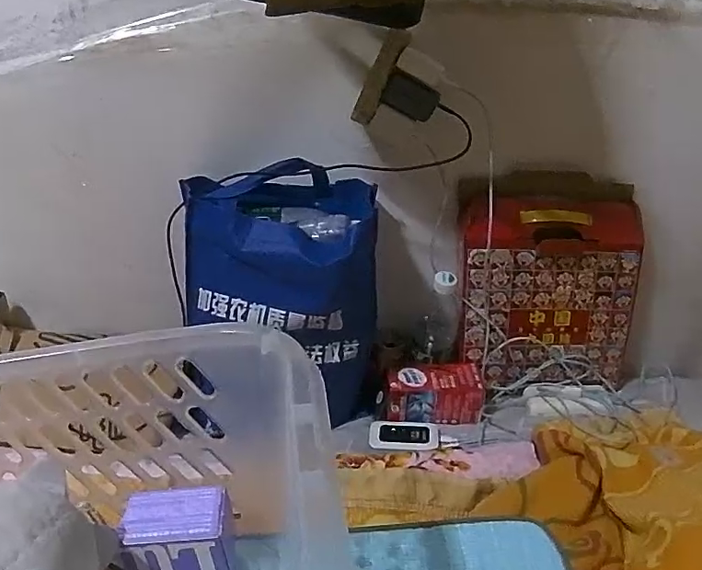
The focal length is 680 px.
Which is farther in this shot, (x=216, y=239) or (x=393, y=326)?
(x=393, y=326)

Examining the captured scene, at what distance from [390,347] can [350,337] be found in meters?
0.146

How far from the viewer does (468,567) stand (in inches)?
13.32

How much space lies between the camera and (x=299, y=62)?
87.3 centimetres

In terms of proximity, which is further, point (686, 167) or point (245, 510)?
point (686, 167)

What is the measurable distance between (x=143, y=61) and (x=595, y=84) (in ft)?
1.982

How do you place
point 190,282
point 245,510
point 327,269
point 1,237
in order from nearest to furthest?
point 245,510 < point 327,269 < point 190,282 < point 1,237

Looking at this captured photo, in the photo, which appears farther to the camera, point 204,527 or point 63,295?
point 63,295

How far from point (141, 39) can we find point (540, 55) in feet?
1.716

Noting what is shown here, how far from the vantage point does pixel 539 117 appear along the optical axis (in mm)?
898

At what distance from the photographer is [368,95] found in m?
0.862

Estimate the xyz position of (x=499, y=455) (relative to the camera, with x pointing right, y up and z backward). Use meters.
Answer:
(0.189, -0.208, -0.830)

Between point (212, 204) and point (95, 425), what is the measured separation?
569 millimetres

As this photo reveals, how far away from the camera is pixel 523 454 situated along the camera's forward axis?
32.86 inches

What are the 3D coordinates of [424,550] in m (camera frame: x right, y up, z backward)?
(0.042, -0.142, -0.351)

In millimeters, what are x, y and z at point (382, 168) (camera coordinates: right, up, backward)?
(44, 161, -935)

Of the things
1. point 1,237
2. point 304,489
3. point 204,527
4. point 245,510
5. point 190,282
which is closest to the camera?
point 304,489

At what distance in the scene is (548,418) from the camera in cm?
93.4

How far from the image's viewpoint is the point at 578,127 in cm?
90.1

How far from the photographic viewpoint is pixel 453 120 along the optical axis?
897mm

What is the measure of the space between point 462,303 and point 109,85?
22.74 inches

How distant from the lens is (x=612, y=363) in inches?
39.85

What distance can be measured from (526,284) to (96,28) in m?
0.686
